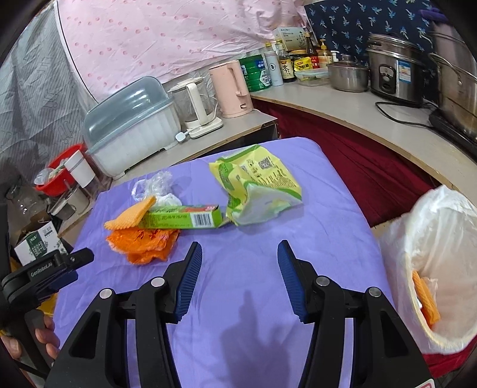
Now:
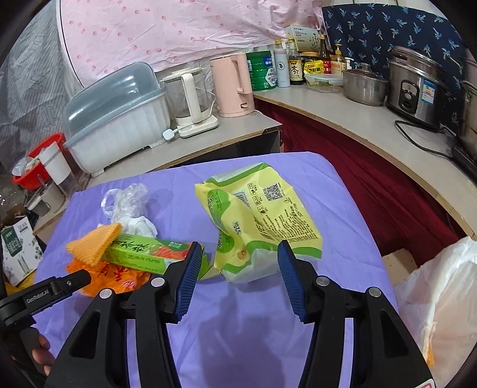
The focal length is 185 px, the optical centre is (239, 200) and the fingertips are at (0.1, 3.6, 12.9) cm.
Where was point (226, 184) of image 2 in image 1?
[231, 160]
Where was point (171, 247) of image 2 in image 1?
[194, 207]
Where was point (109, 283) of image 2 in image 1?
[145, 243]
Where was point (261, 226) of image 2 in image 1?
[257, 183]
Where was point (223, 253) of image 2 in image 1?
[232, 209]
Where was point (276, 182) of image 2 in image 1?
[266, 156]
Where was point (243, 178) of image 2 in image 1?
[243, 155]
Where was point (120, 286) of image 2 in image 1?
[155, 240]
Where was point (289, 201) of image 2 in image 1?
[277, 167]
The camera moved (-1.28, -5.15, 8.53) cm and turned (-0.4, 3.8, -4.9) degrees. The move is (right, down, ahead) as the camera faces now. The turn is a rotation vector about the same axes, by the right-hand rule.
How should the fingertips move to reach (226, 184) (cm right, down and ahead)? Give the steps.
Match in image 1: (231, 160)
Lens distortion: small
Corrected for the turn = (231, 160) rotated by (0.4, -3.8, 4.9) degrees = (222, 157)
Parallax in y = 157 - 184 = -27 px
Pixels from centre = 157 - 200 = -43 px
Depth = (focal length * move down - pixels from centre * move ahead) / parallax = (185 * (-5.15) - (-43) * 8.53) / (-27) = (-952.75 - (-366.79)) / (-27) = -585.96 / (-27) = 21.7 cm
Right of the camera = (x - centre x) * depth / focal length = (226 - 239) * 21.7 / 185 = -1.5 cm
Down from the camera = (y - centre y) * depth / focal length = (184 - 200) * 21.7 / 185 = -1.9 cm
From the fingertips = (right, down, depth) - fingertips = (-1.5, -1.9, 21.7) - (0.1, 3.6, 12.9) = (-1.6, -5.5, 8.8) cm
Between the fingers? no
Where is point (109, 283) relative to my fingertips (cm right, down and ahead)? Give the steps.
Match in image 1: (145, 243)
Lens distortion: too large to triangulate
Depth ≈ 17.2 cm
Right of the camera ≈ -16.3 cm
Down from the camera ≈ 10.3 cm
From the fingertips = (right, down, depth) - fingertips = (-16.3, 10.3, 17.2) - (0.1, 3.6, 12.9) = (-16.4, 6.7, 4.3) cm
Between the fingers? no
